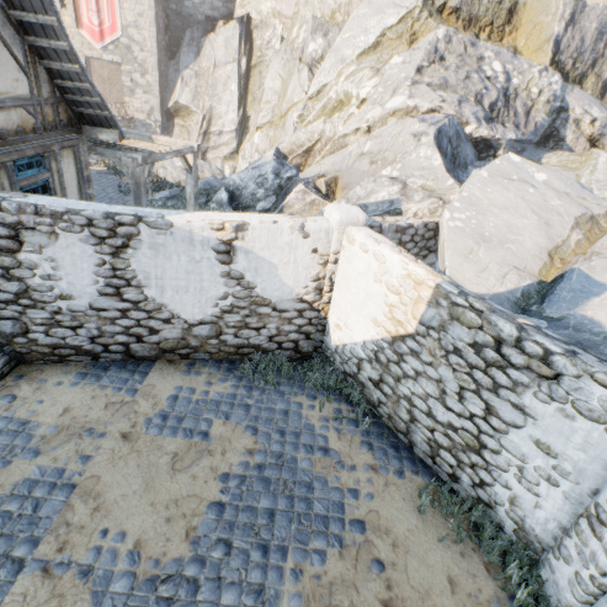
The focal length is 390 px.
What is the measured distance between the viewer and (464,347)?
18.0ft

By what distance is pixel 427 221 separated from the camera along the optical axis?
8723 millimetres

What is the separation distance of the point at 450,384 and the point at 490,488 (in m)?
1.58

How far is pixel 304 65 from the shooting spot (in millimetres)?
26322

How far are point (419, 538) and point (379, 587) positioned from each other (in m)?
0.94

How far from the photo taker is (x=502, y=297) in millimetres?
6378

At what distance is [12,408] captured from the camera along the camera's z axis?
21.2ft

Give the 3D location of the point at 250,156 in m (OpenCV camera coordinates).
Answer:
(-3.71, -10.32, 28.97)

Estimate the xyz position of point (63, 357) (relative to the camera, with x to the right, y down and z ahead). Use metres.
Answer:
(-4.47, 1.04, 7.50)

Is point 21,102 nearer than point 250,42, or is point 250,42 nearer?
point 21,102

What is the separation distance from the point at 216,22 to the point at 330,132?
25.7m

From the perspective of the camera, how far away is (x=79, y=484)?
5.42 metres

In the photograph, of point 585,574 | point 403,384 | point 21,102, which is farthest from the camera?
point 21,102

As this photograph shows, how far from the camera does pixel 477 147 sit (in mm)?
15491

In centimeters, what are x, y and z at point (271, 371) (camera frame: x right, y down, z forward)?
(-63, 138, 786)

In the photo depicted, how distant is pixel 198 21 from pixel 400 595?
4229cm

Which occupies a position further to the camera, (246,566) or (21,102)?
(21,102)

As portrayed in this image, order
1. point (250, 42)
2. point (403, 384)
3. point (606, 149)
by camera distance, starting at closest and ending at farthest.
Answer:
point (403, 384)
point (606, 149)
point (250, 42)

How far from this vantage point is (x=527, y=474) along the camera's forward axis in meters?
4.97

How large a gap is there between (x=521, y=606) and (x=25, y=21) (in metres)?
11.5

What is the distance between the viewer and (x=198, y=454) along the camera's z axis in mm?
6072

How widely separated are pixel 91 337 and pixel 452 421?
650 centimetres
